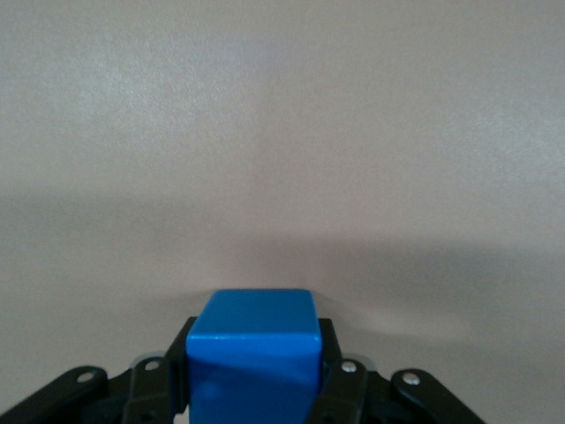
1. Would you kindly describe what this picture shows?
A black gripper holds a blue block in front of a plain, pale, slightly shiny surface.
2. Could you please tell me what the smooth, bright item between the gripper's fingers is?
A blue block
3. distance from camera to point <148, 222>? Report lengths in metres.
0.166 m
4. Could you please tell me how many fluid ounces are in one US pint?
There are 16 US fluid ounces in one US pint.
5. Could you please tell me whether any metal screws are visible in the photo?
Yes, there are metal screws visible on the gripper.
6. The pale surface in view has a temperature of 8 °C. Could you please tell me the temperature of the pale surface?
8 °C
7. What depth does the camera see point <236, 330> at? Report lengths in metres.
0.126 m
